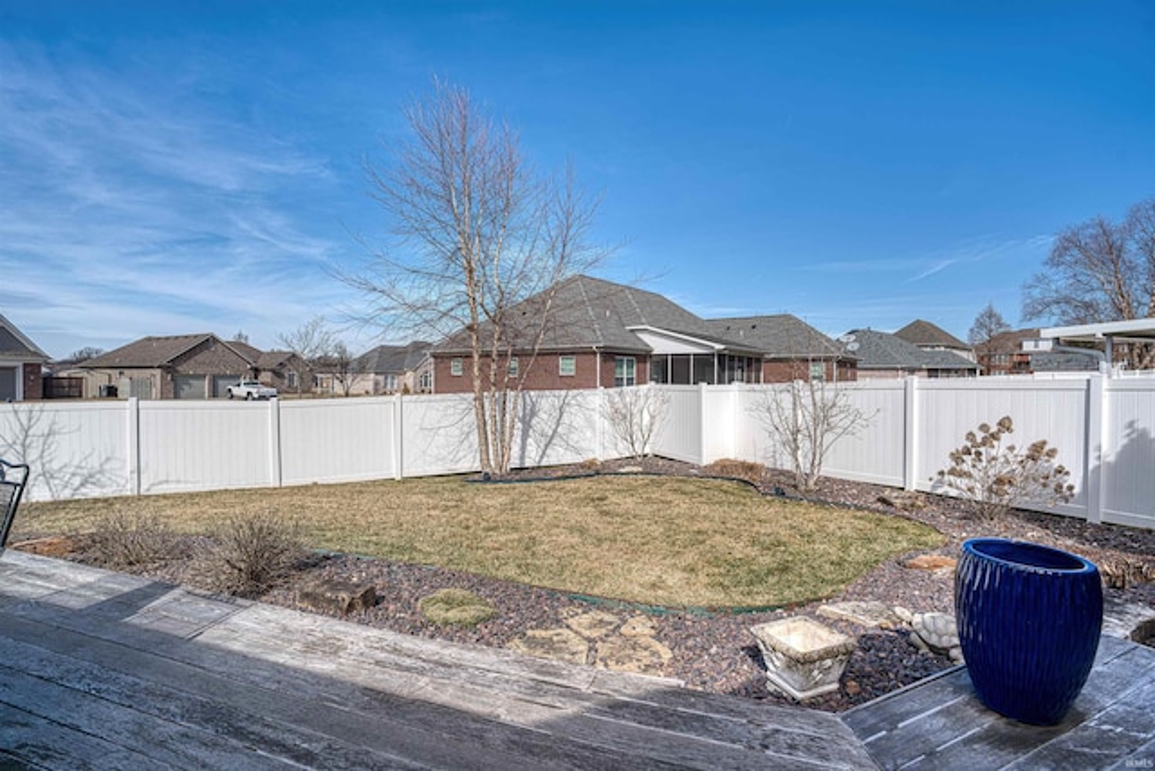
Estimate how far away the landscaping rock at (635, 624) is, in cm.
353.1
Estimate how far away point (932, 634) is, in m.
3.020
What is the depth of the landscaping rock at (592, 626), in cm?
356.1
